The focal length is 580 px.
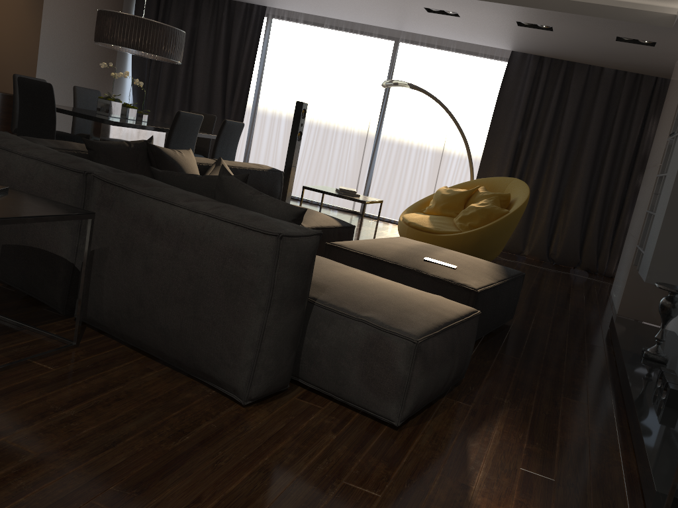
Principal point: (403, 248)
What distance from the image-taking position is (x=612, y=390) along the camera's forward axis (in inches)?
128

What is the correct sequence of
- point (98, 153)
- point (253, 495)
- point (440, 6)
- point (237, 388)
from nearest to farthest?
point (253, 495) < point (237, 388) < point (98, 153) < point (440, 6)

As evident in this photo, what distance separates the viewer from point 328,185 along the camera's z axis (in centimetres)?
834

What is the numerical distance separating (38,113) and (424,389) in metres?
4.40

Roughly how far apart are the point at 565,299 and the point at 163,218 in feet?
13.4

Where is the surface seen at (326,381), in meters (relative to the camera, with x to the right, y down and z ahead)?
(-0.31, 0.54, 2.35)

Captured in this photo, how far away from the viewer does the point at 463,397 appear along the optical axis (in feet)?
8.91

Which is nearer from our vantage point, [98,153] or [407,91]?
[98,153]

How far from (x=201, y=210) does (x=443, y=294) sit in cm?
153

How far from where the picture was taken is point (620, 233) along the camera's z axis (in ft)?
24.0

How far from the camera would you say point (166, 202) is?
2.32 m

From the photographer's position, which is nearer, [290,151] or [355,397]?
[355,397]

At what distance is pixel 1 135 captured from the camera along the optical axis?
291 centimetres

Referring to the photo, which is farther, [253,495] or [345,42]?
[345,42]

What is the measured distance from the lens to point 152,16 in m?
8.36

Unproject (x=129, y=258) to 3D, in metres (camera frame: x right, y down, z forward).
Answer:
(-1.10, 0.04, 2.34)

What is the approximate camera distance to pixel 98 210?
245 cm

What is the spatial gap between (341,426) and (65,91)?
7341 millimetres

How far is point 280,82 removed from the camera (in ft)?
27.3

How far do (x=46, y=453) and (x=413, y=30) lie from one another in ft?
21.7

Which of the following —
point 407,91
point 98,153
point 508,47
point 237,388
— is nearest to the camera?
point 237,388

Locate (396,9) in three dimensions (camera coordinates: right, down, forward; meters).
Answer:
(-0.07, -2.60, 6.34)

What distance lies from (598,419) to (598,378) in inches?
25.6
